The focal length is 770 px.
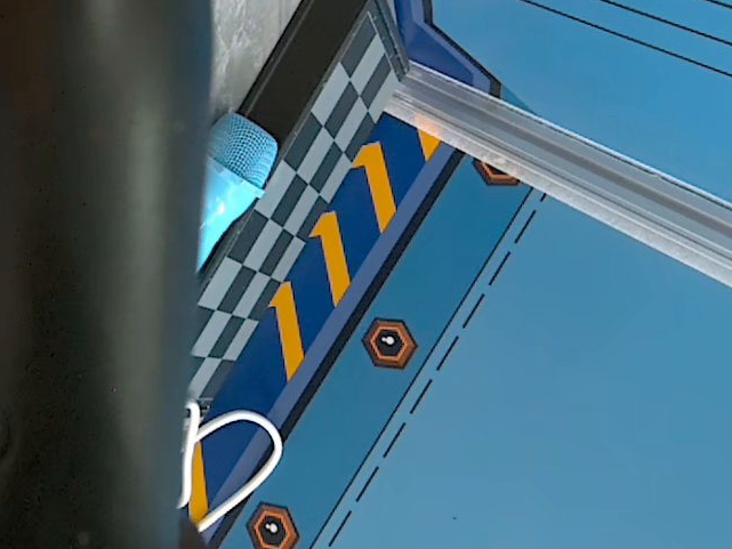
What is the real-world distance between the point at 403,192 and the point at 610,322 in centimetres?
19.6

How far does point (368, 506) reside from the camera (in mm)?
787

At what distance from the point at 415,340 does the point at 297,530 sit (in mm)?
197

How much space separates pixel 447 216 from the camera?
2.743ft

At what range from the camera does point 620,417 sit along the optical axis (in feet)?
2.596

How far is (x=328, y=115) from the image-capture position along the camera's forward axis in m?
0.554

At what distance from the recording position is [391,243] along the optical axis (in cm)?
83.4

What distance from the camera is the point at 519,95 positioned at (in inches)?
31.47

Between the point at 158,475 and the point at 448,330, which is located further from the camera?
the point at 448,330

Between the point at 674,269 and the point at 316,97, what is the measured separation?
409 mm

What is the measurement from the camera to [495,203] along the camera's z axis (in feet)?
2.742

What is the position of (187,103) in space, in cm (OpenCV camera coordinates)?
(-1.3, -1.2, 5.8)

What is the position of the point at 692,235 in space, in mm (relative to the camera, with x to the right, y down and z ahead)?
(250, -40, 791)

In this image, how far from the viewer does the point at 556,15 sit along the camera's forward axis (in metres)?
0.647

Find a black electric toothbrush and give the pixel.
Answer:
(65,164)

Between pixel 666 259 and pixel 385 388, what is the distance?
10.13 inches

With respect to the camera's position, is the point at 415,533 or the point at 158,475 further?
the point at 415,533
